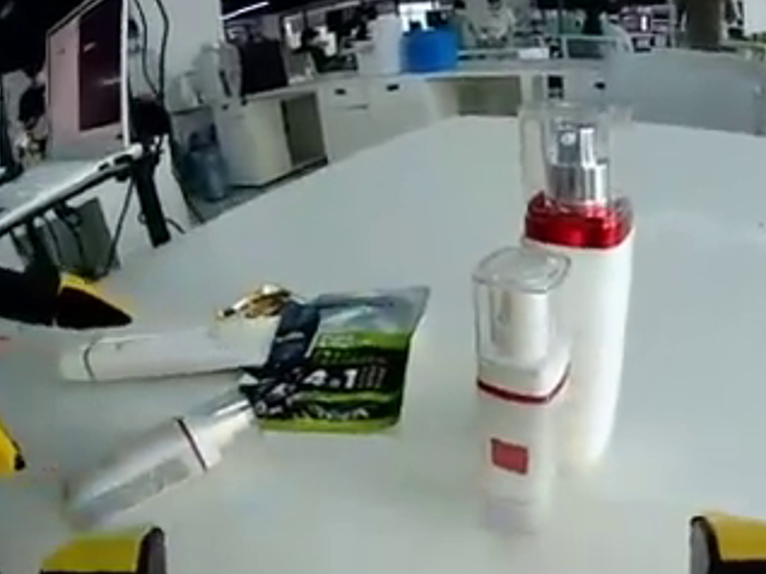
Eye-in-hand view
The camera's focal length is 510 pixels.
Question: Which way, left or right, should the view swing so the shot moves off the monitor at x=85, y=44 and onto the shorter bottle at x=519, y=346?
Answer: right

Question: If the shorter bottle at x=519, y=346 and the monitor traded places, would the monitor end up to the left or right of the shorter bottle at x=519, y=346?
Answer: right

Question: Say someone nudges the tall white bottle at x=579, y=208 straight away from the middle of the picture. Would it slide left or right?
Answer: right

Question: The tall white bottle at x=579, y=208 sits toward which compass direction, west or east, if this photo was taken with the camera level and looking south?
Answer: west

